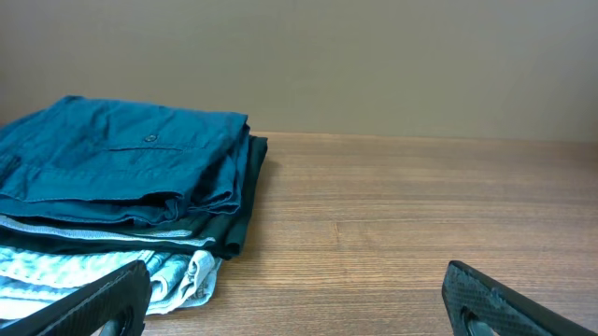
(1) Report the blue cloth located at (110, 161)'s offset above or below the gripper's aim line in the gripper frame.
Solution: 6.4 cm down.
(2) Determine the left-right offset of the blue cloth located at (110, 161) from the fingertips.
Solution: 20.4 cm to the left.
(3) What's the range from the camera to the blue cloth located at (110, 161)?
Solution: 32.5 cm.
